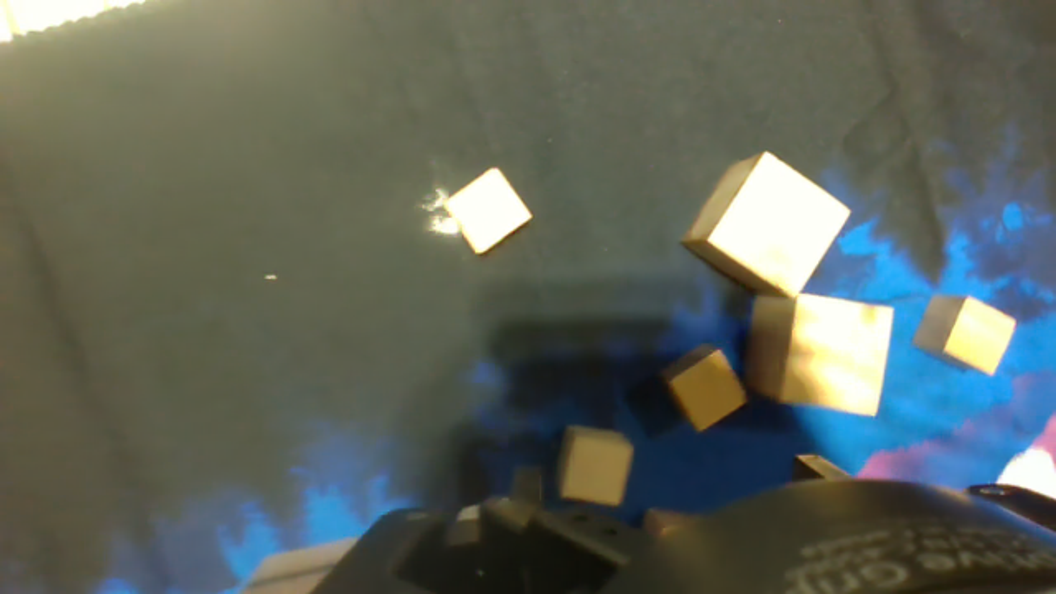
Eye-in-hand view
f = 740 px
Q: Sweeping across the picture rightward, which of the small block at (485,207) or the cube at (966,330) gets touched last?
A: the cube
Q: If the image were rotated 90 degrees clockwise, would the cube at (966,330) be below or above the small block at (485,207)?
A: below
